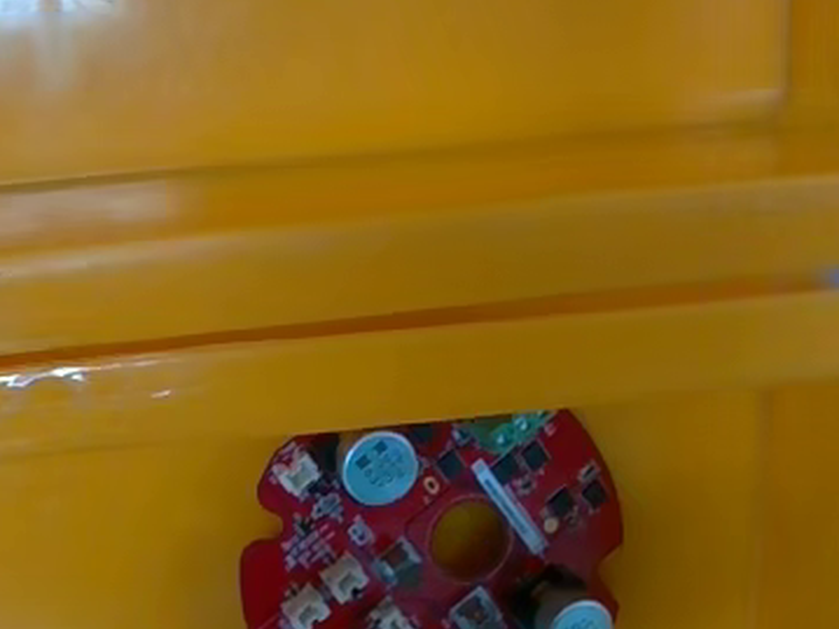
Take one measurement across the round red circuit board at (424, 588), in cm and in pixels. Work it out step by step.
Physical span ≈ 8.6 cm
Endpoints: (244, 605), (600, 572)
Apparent span = √((600 - 244)² + (605 - 572)²) = 358 px
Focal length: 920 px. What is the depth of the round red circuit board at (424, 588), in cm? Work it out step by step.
Depth = focal length × physical span / apparent span = 920 × 8.6 / 358 = 22.1 cm
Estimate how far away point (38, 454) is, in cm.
13.7
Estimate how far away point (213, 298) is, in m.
0.134
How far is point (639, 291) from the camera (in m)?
0.140
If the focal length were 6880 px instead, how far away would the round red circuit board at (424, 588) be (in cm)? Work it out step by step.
Depth = focal length × physical span / apparent span = 6880 × 8.6 / 358 = 165.3 cm
